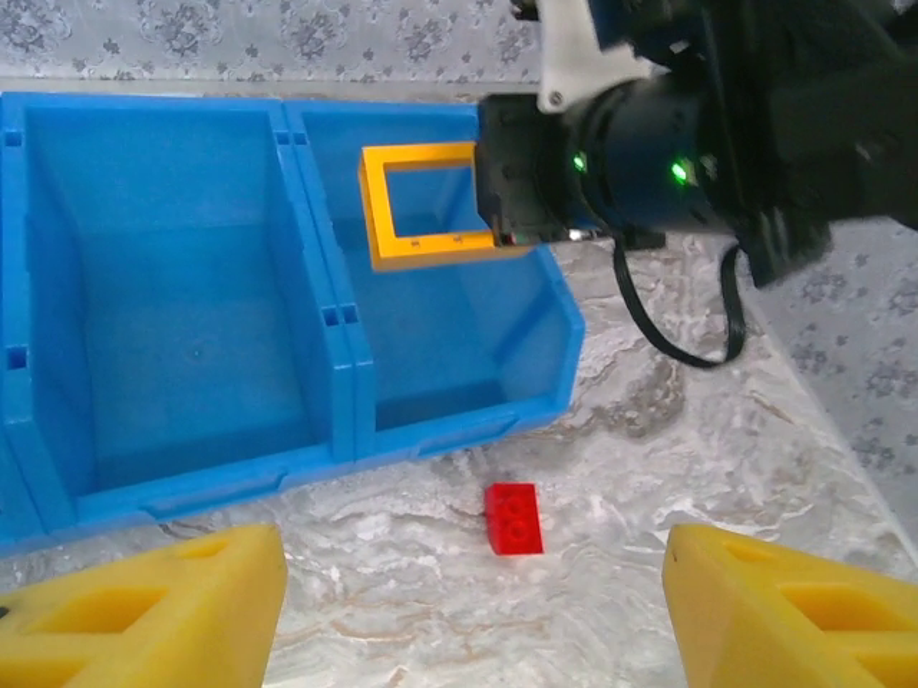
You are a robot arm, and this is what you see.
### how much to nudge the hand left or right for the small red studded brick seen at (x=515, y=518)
right by 3.0 centimeters

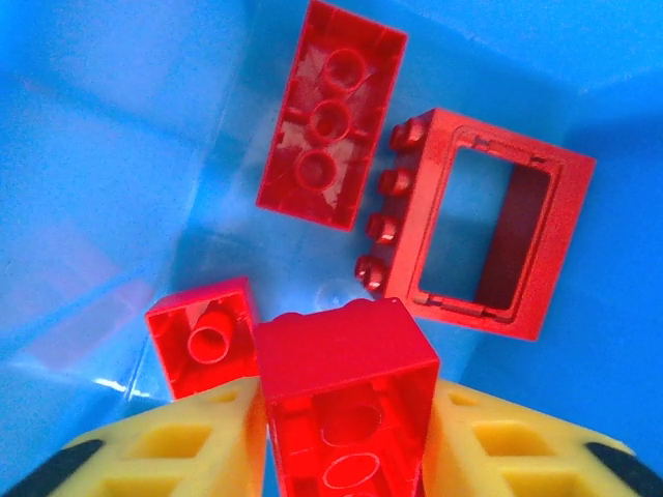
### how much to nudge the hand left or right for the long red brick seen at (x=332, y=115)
left by 0.3 centimeters

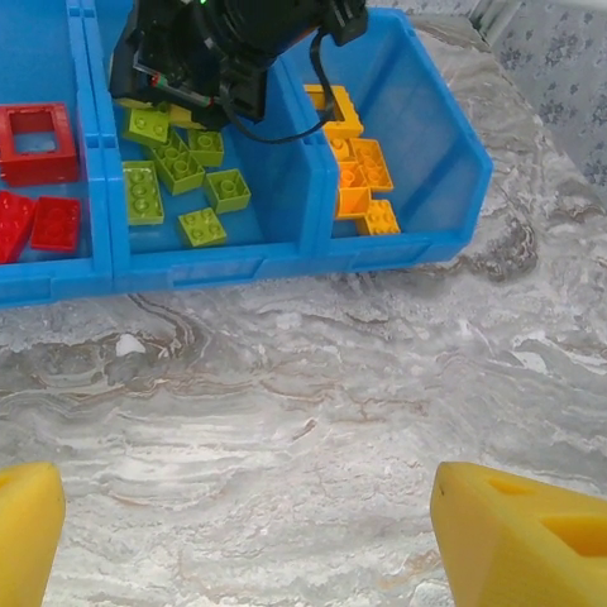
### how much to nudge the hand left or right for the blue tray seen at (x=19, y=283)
left by 15.0 centimeters

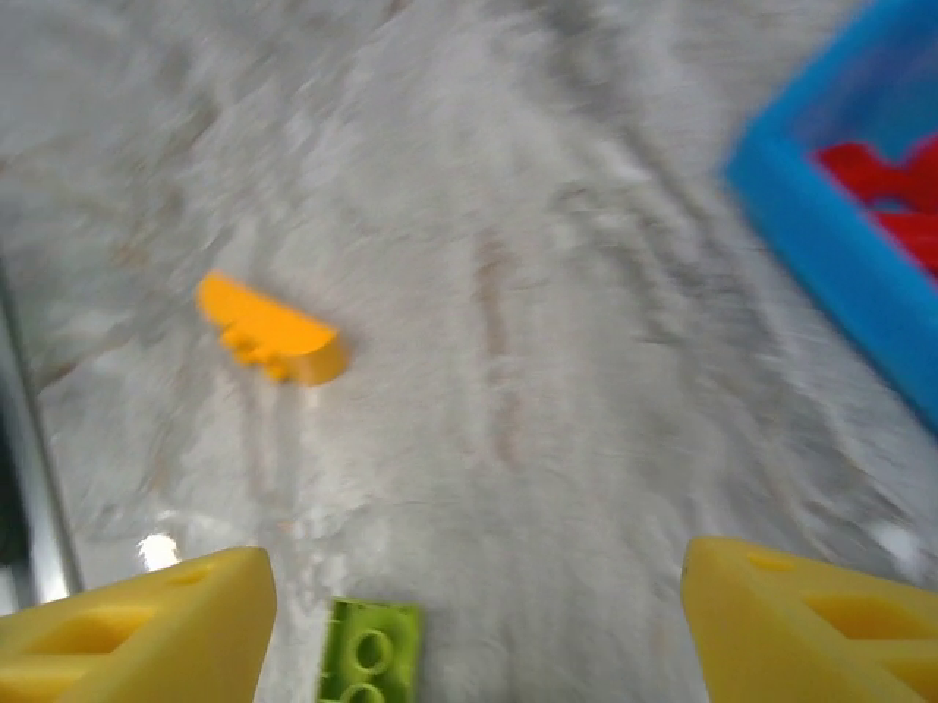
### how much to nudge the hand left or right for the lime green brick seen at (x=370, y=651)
left by 3.5 centimeters

